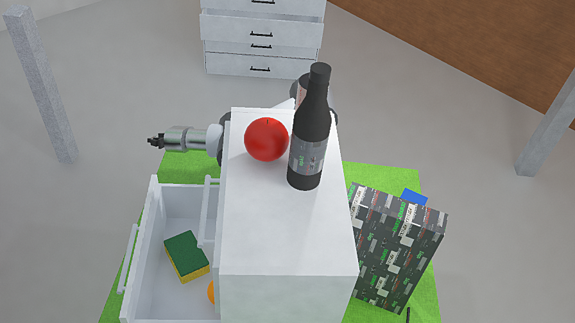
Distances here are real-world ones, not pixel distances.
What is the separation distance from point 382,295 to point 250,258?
0.426 m

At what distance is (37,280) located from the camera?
6.124ft

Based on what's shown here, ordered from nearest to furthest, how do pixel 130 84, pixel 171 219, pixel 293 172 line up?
pixel 293 172 → pixel 171 219 → pixel 130 84

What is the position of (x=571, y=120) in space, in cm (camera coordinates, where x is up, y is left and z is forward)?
(19.9, -136.6, 222.6)

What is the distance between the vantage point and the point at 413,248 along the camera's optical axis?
861mm

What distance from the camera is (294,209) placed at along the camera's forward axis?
2.508 feet

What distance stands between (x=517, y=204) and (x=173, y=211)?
192.5cm

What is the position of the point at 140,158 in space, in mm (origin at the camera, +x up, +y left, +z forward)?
(15, 753, 2379)

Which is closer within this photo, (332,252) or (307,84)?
(332,252)

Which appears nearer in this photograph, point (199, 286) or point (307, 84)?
point (307, 84)

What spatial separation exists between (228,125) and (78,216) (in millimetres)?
1475

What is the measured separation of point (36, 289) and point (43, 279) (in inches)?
1.84

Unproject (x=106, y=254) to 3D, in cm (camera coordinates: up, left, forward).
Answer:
(-39.6, 77.1, 197.6)

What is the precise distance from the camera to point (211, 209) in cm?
111.8

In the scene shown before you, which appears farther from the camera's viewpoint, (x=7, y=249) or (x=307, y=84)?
(x=7, y=249)

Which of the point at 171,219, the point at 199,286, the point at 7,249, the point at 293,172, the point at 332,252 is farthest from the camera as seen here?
the point at 7,249

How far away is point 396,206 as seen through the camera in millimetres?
845

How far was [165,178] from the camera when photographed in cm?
124.7

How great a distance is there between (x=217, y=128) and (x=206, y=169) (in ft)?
0.770

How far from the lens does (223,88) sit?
284.2cm

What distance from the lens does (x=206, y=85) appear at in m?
2.850

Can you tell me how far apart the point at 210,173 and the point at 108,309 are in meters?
0.440

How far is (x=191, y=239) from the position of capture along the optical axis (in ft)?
3.454
